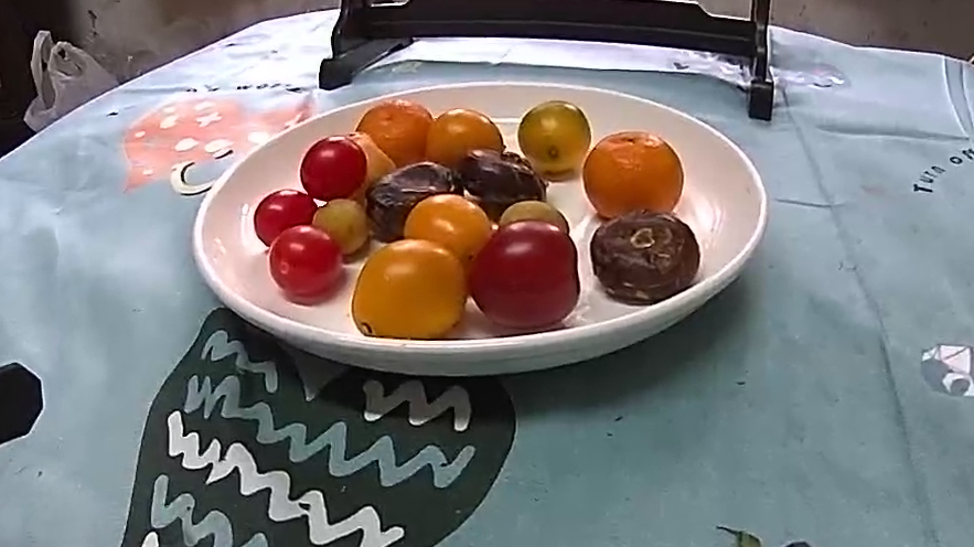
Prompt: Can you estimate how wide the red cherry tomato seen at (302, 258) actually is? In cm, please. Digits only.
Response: 3.0

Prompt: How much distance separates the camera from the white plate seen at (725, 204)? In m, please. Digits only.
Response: 0.292

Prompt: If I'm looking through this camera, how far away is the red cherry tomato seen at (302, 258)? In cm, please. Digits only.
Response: 25.8

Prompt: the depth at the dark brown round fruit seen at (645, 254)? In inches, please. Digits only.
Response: 9.8

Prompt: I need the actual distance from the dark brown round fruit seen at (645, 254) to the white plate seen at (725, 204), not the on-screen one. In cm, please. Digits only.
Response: 7.3

